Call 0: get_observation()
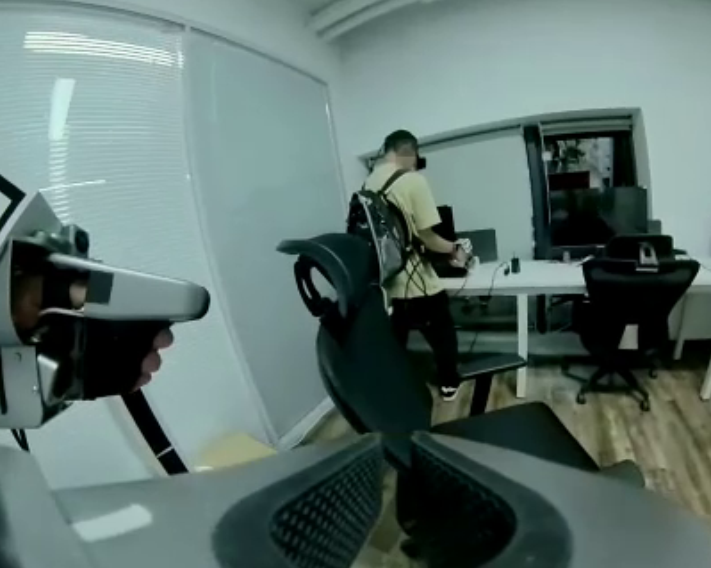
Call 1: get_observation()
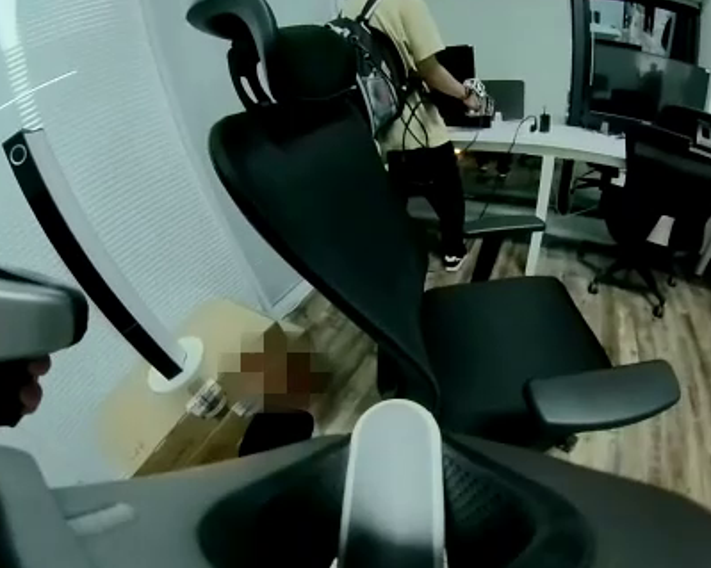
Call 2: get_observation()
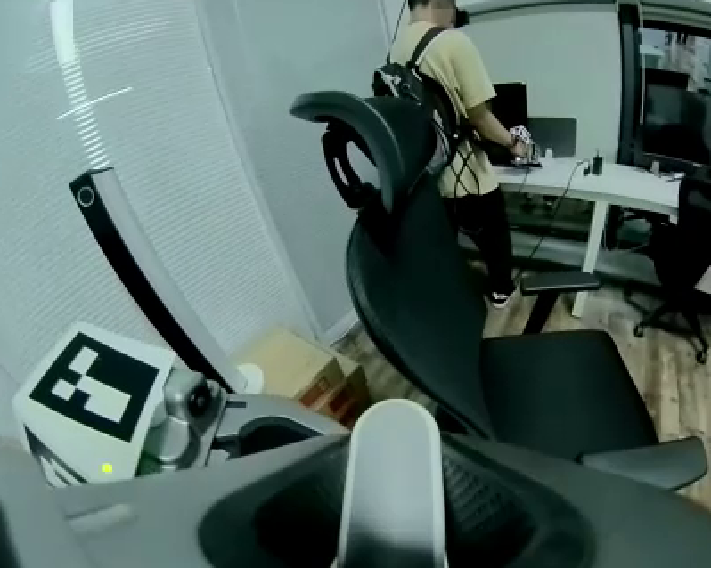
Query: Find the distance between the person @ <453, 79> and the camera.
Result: The person @ <453, 79> sits about 88 centimeters away.
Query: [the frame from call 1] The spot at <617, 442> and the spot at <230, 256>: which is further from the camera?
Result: The spot at <230, 256> is further away.
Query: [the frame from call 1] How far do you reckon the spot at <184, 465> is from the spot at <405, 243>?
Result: Estimated: 97 centimeters.
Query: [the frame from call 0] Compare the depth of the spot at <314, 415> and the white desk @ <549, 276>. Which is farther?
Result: The farther one is the spot at <314, 415>.
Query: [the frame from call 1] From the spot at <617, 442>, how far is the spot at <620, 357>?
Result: Approximately 42 centimeters.
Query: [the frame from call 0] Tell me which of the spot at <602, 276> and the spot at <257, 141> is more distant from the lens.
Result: the spot at <257, 141>
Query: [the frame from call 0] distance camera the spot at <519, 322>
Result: About 131 centimeters from the camera.
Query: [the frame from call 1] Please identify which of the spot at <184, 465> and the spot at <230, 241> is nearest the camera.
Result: The spot at <184, 465>, it seems.
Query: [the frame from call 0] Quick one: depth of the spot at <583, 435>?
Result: Roughly 97 centimeters from the viewpoint.
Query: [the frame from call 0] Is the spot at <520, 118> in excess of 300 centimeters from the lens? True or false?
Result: False
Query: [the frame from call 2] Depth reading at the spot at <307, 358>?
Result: Maybe 105 centimeters.
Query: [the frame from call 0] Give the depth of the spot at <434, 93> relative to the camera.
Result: It's 183 centimeters away.
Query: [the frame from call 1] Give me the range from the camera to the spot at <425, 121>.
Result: 109 centimeters.
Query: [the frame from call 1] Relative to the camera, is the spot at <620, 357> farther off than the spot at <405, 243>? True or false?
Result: True
